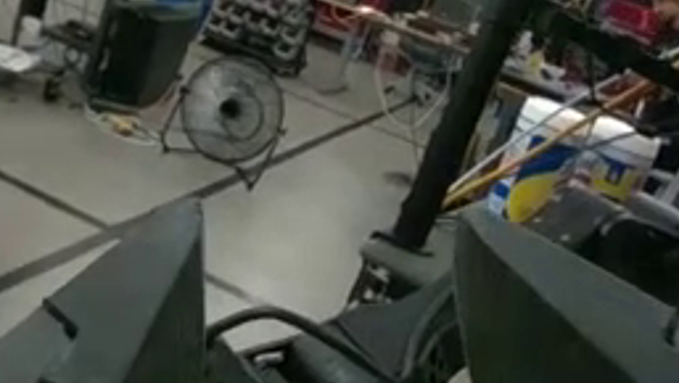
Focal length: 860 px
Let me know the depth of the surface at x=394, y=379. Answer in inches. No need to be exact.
around 20 inches
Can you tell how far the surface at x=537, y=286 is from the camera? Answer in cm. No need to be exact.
around 9 centimetres
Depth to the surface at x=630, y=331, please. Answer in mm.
around 77 millimetres
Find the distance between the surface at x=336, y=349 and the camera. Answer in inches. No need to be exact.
around 20 inches
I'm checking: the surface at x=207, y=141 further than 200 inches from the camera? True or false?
false
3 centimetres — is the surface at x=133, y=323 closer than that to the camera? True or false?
false
